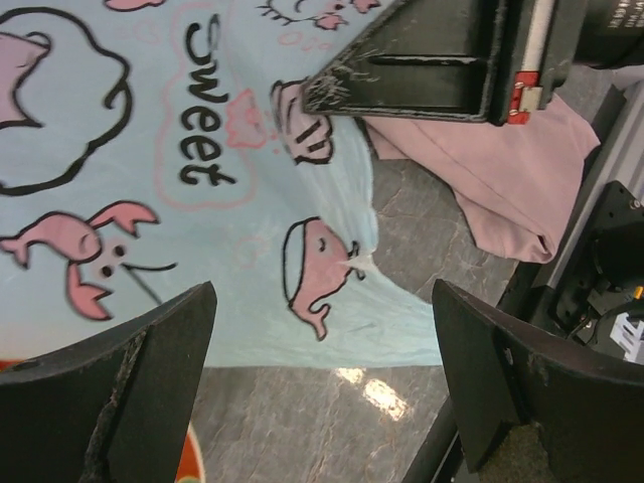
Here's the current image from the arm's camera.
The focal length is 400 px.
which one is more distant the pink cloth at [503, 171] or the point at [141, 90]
the pink cloth at [503, 171]
